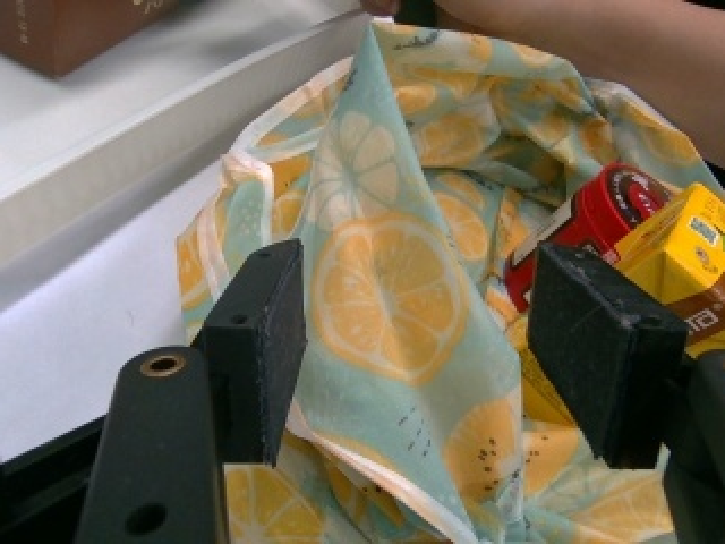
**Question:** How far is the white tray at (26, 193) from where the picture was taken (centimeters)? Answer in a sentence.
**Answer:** The white tray at (26, 193) has a depth from the camera of 15.1 cm.

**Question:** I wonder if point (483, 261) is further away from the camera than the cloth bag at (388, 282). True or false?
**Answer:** True.

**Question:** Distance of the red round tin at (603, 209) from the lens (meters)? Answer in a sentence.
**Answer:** The red round tin at (603, 209) has a depth from the camera of 0.215 m.

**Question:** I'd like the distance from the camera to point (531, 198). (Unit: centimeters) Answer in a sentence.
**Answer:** From the viewpoint of this photo, point (531, 198) is 31.7 cm away.

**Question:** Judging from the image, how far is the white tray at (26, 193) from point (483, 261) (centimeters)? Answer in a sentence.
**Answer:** The straight-line distance between the white tray at (26, 193) and point (483, 261) is 20.6 cm.

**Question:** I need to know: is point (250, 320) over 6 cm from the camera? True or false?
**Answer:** True.

